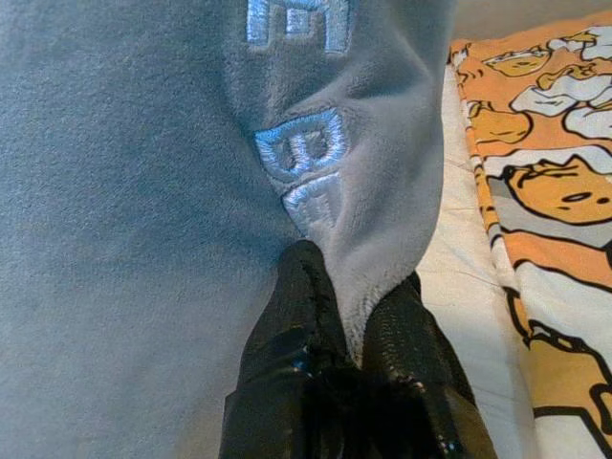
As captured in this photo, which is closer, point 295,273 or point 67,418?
point 295,273

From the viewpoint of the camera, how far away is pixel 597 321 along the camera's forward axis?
0.28 m

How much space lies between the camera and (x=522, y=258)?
35.6 cm

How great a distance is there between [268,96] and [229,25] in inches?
0.64

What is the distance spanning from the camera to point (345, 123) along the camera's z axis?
9.0 centimetres

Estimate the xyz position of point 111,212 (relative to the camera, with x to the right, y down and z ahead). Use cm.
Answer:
(-4.5, -0.3, 8.9)

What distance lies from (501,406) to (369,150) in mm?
249

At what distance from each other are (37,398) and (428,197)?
0.12 metres

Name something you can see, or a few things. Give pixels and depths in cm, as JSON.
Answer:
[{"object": "embroidered letters", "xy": [301, 153], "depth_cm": 9.4}]

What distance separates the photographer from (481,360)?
291 millimetres

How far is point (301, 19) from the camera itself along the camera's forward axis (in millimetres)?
84

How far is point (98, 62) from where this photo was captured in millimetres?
78

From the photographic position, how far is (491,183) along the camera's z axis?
1.551ft

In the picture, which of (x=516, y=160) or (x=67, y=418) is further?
(x=516, y=160)

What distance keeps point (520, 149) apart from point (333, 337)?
55.2 cm

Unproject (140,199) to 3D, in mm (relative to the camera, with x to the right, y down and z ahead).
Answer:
(-38, -6, 89)

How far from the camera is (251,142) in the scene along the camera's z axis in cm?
9.3

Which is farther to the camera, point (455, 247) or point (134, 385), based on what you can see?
point (455, 247)
